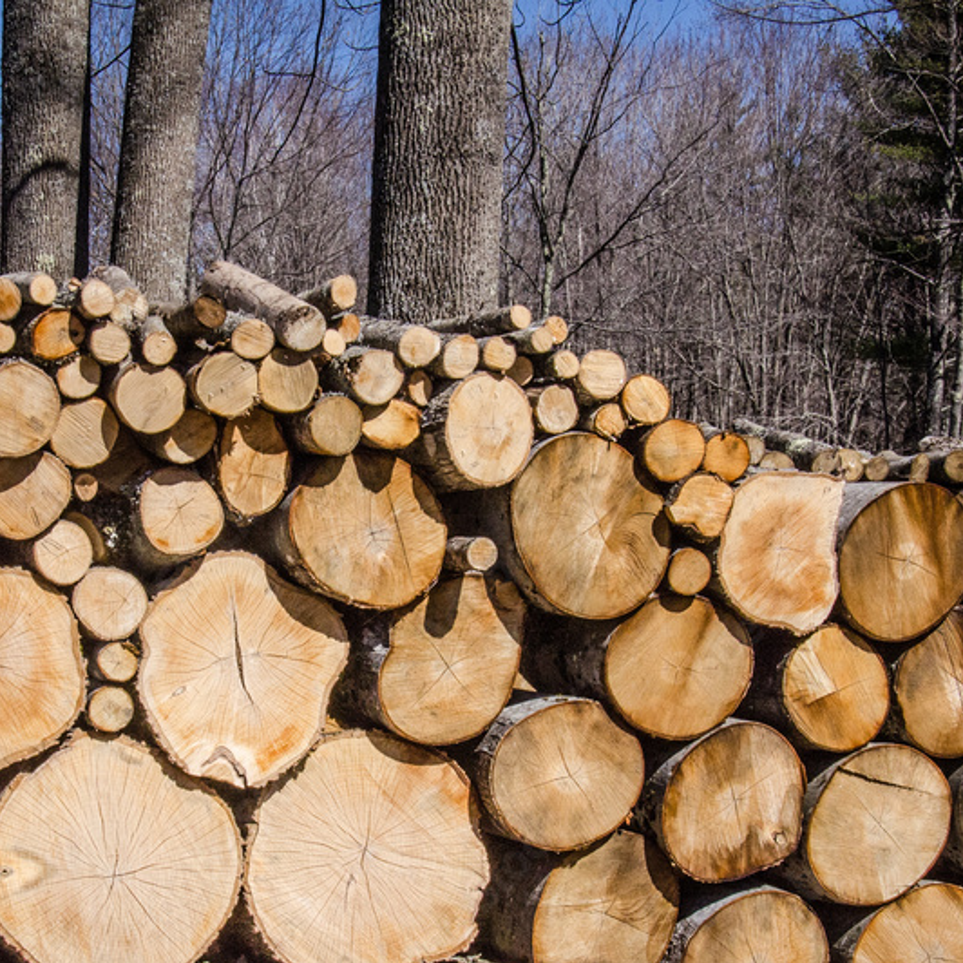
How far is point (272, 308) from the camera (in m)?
3.030
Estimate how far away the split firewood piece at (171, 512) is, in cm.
272.9
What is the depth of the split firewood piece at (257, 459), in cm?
279.3
